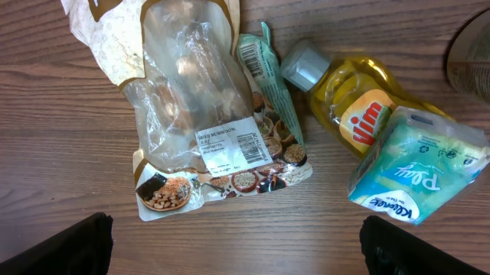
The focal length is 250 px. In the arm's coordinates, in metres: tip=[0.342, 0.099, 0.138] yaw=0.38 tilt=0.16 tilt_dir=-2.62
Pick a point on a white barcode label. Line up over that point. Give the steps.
White barcode label: at (232, 145)
Spot straight below the gripper: (262, 135)
Gap right in the image ≈ -0.021 m
Gap up in the image ≈ -0.010 m
Image right, in the arm's axes = (cos(yaw), sin(yaw)) = (cos(0.38), sin(0.38)) = (0.929, 0.371)
Image up, in the arm's axes = (-sin(yaw), cos(yaw)) = (-0.371, 0.929)
Move = gap right × image right + gap up × image up = -0.021 × (0.929, 0.371) + (-0.010) × (-0.371, 0.929) = (-0.016, -0.017) m
New position = tip + move = (0.342, 0.099) + (-0.016, -0.017) = (0.326, 0.082) m
Length of the move = √((-0.016)² + (-0.017)²) = 0.023 m
Lined up before the move (within 0.02 m)? 0.023 ≥ 0.02, so no
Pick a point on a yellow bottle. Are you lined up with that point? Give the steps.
Yellow bottle: at (356, 94)
Spot straight below the gripper: (262, 135)
Gap right in the image ≈ 0.060 m
Gap up in the image ≈ 0.026 m
Image right, in the arm's axes = (cos(yaw), sin(yaw)) = (cos(0.38), sin(0.38)) = (0.929, 0.371)
Image up, in the arm's axes = (-sin(yaw), cos(yaw)) = (-0.371, 0.929)
Move = gap right × image right + gap up × image up = 0.060 × (0.929, 0.371) + 0.026 × (-0.371, 0.929) = (0.046, 0.046) m
New position = tip + move = (0.342, 0.099) + (0.046, 0.046) = (0.388, 0.145) m
Length of the move = √(0.046² + 0.046²) = 0.065 m
Lined up (within 0.02 m)? 0.065 ≥ 0.02, so no
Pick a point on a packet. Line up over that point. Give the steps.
Packet: at (427, 156)
Spot straight below the gripper: (262, 135)
Gap right in the image ≈ 0.096 m
Gap up in the image ≈ 0.000 m
Image right, in the arm's axes = (cos(yaw), sin(yaw)) = (cos(0.38), sin(0.38)) = (0.929, 0.371)
Image up, in the arm's axes = (-sin(yaw), cos(yaw)) = (-0.371, 0.929)
Move = gap right × image right + gap up × image up = 0.096 × (0.929, 0.371) + 0.000 × (-0.371, 0.929) = (0.089, 0.036) m
New position = tip + move = (0.342, 0.099) + (0.089, 0.036) = (0.431, 0.135) m
Length of the move = √(0.089² + 0.036²) = 0.096 m
Lined up before the move (within 0.02 m)? 0.096 ≥ 0.02, so no
